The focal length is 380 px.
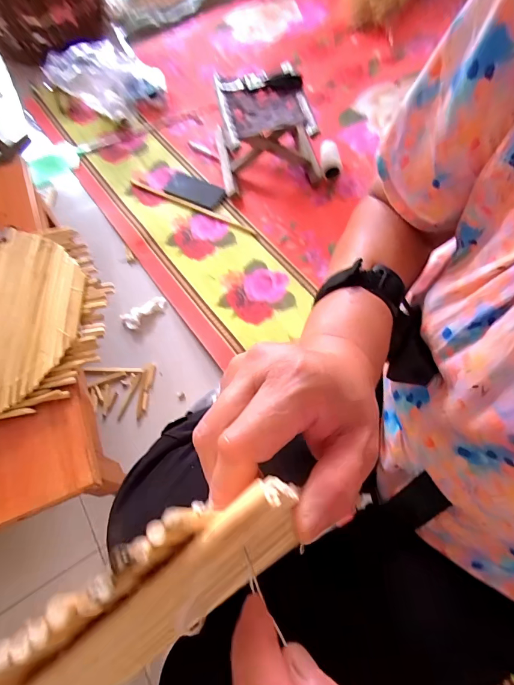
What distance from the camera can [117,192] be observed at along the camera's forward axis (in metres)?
1.03

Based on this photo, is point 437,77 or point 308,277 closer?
point 437,77

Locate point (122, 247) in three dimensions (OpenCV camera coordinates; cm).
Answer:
(-34.0, -24.0, 94.7)

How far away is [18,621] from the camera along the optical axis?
0.62 m

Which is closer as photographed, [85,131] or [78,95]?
[78,95]

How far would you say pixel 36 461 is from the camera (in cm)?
50.7

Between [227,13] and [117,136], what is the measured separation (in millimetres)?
592

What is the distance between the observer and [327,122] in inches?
44.45

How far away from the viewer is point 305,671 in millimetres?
128

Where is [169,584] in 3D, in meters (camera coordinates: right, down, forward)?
(-0.025, 0.070, 0.108)

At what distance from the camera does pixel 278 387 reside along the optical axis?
0.16 m

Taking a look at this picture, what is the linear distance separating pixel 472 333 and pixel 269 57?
1.56 m

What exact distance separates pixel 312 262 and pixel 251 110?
395mm

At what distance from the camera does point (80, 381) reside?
1.814ft

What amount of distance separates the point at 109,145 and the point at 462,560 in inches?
49.42

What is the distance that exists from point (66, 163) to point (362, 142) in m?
0.86

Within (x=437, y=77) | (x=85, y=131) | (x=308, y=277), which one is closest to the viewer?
(x=437, y=77)

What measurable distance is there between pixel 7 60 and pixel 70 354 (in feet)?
4.57

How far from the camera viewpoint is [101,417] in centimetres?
76.9

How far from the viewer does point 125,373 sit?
81.2cm

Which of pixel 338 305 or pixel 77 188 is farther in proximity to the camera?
pixel 77 188

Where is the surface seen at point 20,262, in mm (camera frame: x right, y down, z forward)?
(-404, -137, 640)

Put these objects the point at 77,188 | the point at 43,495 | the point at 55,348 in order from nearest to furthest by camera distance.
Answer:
the point at 43,495
the point at 55,348
the point at 77,188
